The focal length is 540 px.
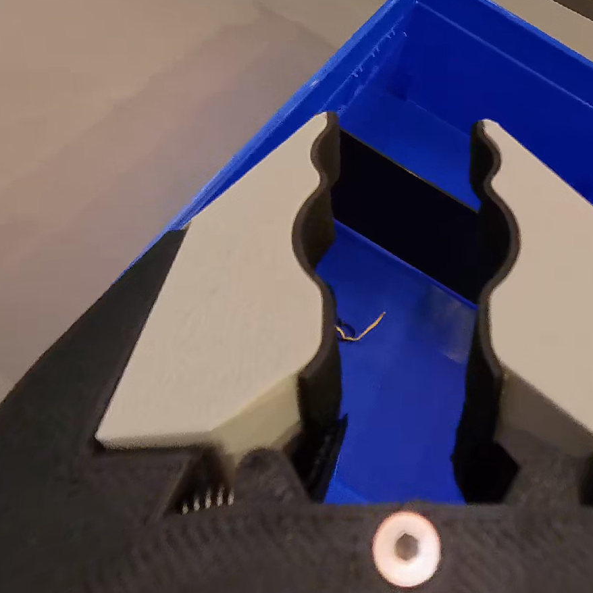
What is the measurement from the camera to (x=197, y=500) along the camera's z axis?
7.1 centimetres

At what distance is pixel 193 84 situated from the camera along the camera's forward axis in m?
0.36

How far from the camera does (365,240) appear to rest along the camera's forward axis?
0.34 metres

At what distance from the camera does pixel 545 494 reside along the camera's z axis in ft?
0.19

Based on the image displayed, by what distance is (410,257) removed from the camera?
1.085 feet

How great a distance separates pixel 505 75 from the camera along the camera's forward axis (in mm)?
334
